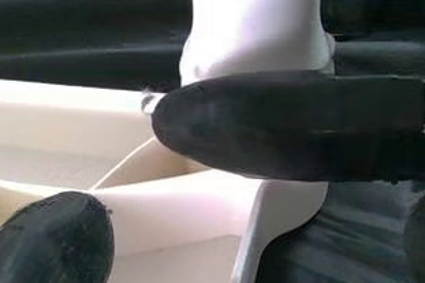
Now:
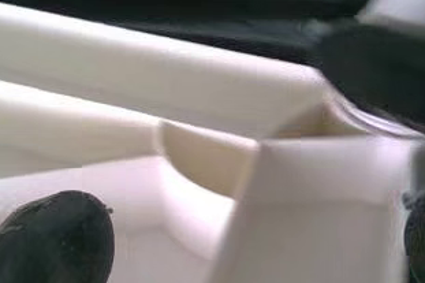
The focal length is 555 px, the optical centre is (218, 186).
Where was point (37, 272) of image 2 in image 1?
on the gripper
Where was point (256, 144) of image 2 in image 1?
hidden
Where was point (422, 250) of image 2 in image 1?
on the gripper
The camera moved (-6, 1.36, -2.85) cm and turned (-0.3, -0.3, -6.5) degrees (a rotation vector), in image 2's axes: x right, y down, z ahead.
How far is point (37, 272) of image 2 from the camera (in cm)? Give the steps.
In image 1: it moves with the camera, so can't triangulate
Estimated depth ≈ 7.1 cm
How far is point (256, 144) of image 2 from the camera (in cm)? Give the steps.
In image 1: hidden, so can't triangulate
Estimated depth ≈ 21.5 cm
